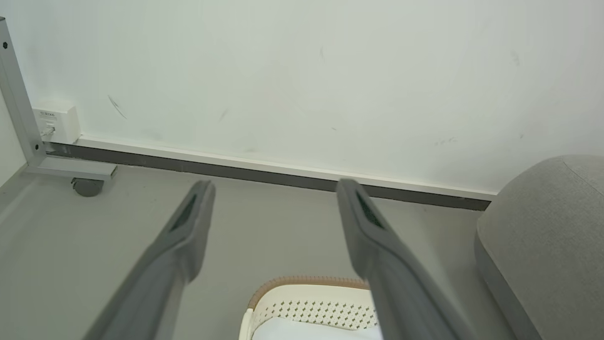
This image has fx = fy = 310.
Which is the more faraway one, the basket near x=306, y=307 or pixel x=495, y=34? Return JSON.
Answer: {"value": "pixel x=495, y=34"}
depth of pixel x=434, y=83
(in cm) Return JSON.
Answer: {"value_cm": 73.2}
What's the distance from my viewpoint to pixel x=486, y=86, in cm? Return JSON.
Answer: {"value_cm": 74.5}
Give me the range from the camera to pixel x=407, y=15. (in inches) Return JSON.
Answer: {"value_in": 25.3}
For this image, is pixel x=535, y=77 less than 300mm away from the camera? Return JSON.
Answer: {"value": false}
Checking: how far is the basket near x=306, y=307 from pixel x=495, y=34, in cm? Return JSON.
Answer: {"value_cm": 67.5}
